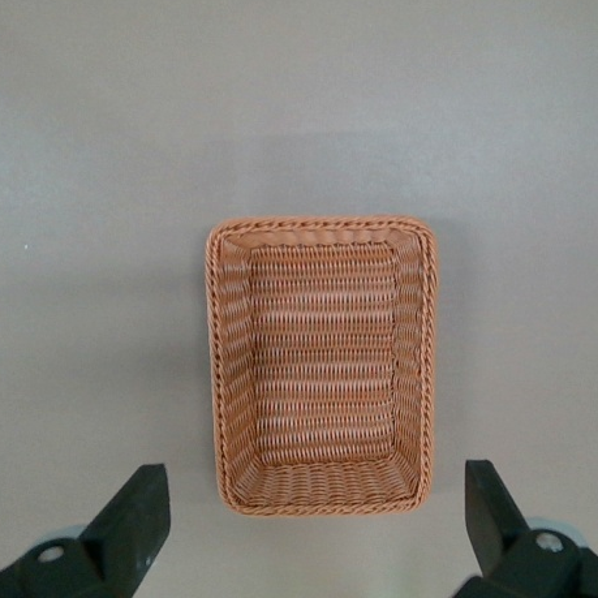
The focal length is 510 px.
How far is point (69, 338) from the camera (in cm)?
60.0
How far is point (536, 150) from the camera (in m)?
0.57
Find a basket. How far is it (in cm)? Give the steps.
Pixel: (323, 301)
Edge pixels: (320, 218), (324, 514)
Apparent size = sqrt((324 - 320)^2 + (514 - 218)^2) = 296 px
True size: about 33.0 cm
Depth = focal length * true size / apparent size = 510 * 33.0 / 296 = 56.9 cm
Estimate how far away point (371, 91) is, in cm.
56.1
